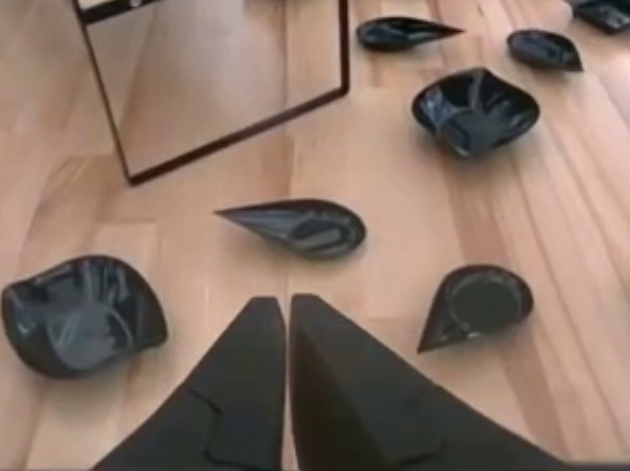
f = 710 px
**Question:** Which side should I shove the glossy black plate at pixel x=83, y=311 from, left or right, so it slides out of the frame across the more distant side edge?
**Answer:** left

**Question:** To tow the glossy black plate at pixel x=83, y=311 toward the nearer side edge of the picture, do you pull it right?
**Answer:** no

